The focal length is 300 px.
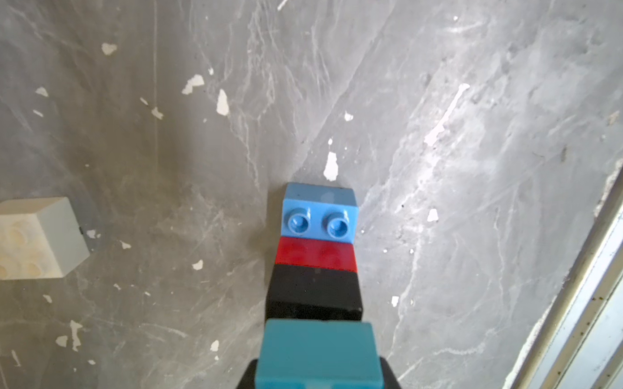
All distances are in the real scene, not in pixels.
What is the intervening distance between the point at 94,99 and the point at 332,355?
0.135 meters

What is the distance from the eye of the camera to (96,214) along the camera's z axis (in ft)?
0.486

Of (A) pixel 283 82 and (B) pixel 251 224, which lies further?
(B) pixel 251 224

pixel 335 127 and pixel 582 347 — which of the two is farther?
pixel 582 347

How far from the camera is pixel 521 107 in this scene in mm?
126

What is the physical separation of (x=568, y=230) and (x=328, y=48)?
0.139m

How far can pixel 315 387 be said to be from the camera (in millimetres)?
70

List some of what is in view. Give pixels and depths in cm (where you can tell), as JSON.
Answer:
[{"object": "light blue brick", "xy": [320, 216], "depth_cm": 12.3}, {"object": "teal brick", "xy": [320, 355], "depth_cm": 7.5}, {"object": "black brick", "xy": [312, 295]}, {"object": "red brick", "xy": [314, 255], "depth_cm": 11.7}]

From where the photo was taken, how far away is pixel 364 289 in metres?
0.160

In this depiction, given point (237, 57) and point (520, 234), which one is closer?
point (237, 57)

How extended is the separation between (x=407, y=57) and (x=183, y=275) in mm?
146

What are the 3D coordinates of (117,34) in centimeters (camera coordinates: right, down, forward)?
(-7.7, -5.9, 12.0)

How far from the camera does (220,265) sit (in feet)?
0.514

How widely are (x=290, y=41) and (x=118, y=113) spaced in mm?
79

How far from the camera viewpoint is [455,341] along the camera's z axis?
171mm

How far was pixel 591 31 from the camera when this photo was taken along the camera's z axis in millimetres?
116

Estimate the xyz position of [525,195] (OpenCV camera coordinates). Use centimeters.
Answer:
(9.9, 0.1, 14.0)

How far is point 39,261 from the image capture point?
13.6cm
